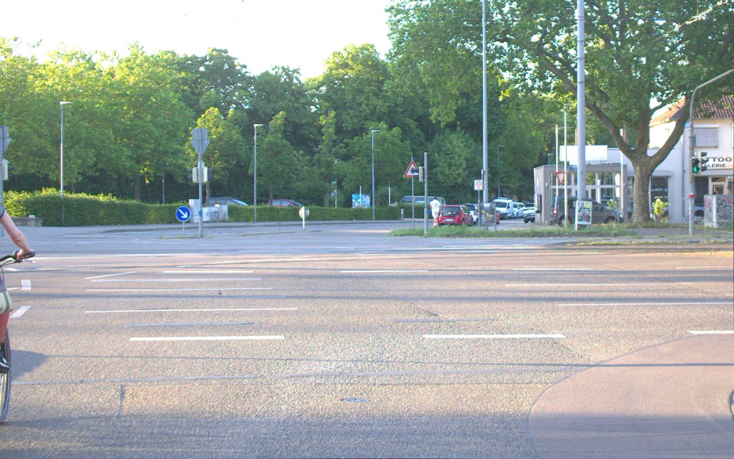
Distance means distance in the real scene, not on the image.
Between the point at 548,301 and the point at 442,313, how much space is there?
2.01 metres

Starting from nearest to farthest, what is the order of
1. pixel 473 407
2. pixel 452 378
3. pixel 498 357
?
pixel 473 407, pixel 452 378, pixel 498 357

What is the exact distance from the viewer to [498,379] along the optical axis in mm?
11086

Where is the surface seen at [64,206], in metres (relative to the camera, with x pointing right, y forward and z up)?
(-15.46, 67.50, 0.92)

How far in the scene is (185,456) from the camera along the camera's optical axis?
764cm

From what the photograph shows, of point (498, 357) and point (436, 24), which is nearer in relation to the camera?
point (498, 357)

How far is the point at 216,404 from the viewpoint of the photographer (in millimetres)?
9567

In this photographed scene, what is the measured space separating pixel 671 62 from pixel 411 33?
1063 cm

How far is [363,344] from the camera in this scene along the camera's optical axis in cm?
1318

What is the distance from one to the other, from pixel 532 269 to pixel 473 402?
13.4 m

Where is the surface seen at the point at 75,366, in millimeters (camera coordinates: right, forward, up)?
(-2531, 11461, -1232)

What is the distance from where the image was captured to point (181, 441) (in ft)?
26.3

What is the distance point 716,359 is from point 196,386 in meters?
4.99

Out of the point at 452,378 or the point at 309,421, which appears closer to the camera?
the point at 309,421

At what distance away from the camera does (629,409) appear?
9489mm

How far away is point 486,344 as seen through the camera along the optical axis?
1336 centimetres

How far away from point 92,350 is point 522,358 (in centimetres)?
409

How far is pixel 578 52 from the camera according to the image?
195ft

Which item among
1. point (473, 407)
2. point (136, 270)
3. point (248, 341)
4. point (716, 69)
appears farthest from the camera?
point (716, 69)

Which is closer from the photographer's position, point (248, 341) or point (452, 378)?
point (452, 378)

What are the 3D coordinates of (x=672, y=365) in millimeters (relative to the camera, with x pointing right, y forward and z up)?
(2805, 11944, -1269)

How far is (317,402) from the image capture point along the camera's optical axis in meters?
9.57

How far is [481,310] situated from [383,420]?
770cm
